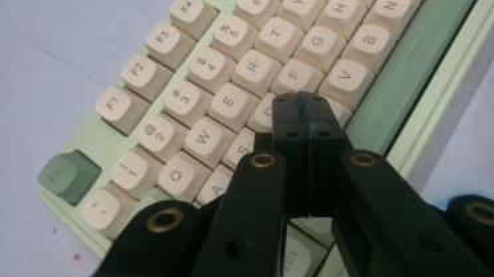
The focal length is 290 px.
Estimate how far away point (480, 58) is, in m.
0.13
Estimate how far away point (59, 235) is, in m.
0.16
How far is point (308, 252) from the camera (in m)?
0.10
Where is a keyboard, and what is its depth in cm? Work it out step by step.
Location: (219, 62)
Edges: (69, 137), (490, 25)
Size in pixels = √((490 − 69)² + (137 − 25)²) = 436 px
True size ≈ 19.9 cm
Depth = focal length × true size ÷ size in pixels = 290 × 19.9 ÷ 436 = 13.2 cm
